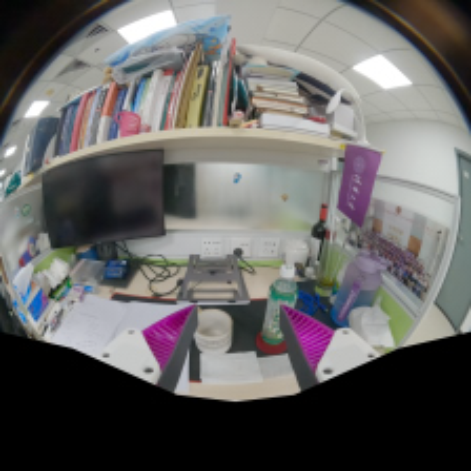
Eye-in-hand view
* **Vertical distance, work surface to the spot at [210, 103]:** 57.3 cm
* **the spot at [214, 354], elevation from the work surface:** 1.5 cm
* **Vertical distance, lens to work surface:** 38.8 cm
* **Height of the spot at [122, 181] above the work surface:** 36.3 cm
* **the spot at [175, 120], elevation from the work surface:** 51.6 cm
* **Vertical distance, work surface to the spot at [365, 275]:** 18.3 cm
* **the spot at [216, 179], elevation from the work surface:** 34.5 cm
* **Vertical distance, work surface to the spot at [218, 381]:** 0.0 cm
